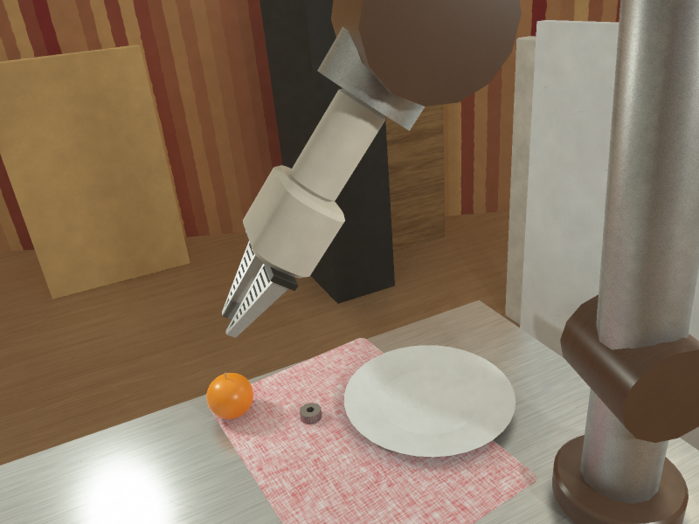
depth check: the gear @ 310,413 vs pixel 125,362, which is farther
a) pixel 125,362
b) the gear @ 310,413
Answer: a
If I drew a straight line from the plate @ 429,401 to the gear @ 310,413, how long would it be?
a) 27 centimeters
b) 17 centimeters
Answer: b
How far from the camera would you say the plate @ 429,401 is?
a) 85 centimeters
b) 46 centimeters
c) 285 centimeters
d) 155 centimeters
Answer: a
